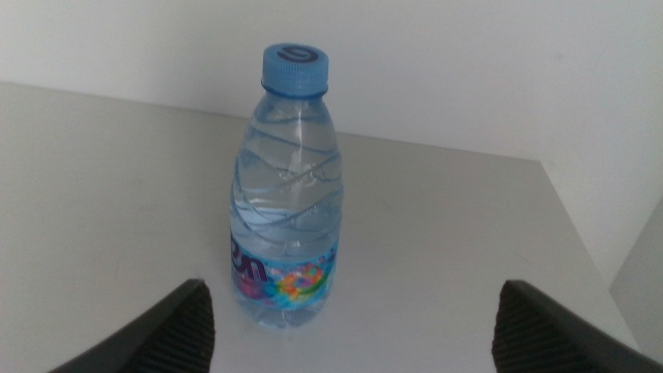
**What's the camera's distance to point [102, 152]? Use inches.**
~16.7 inches

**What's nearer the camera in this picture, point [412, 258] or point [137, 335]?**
Point [137, 335]

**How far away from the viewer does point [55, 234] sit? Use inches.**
~13.1 inches

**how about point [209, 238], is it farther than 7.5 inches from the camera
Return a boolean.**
True

